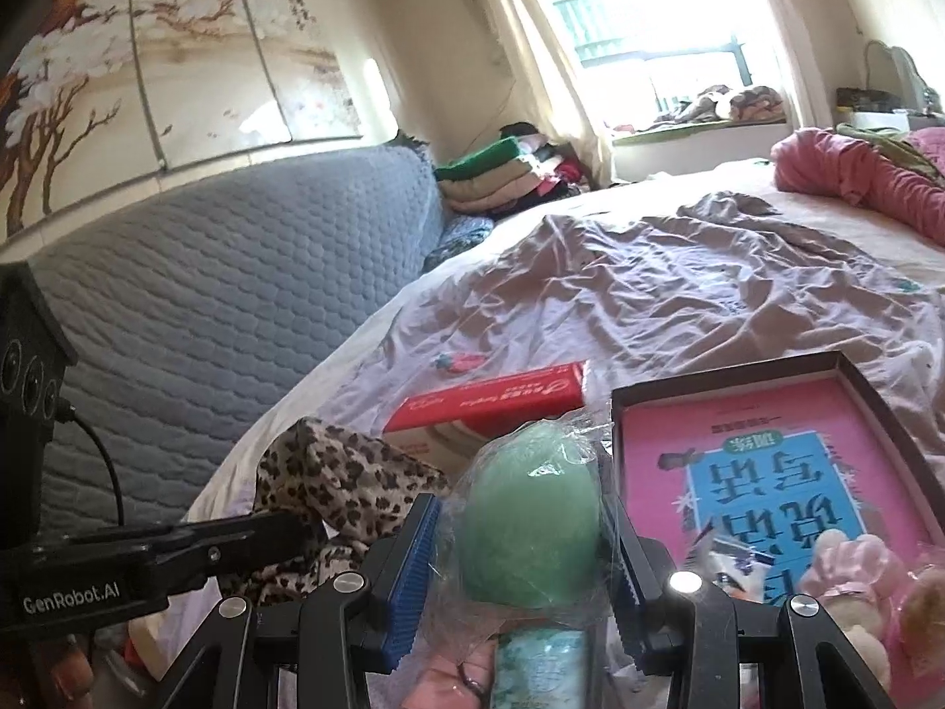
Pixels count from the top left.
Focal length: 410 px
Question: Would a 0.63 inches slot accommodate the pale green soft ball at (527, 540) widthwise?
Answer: No

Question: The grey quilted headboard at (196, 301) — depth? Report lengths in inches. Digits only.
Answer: 23.1

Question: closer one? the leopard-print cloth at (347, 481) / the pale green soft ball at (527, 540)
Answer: pale green soft ball

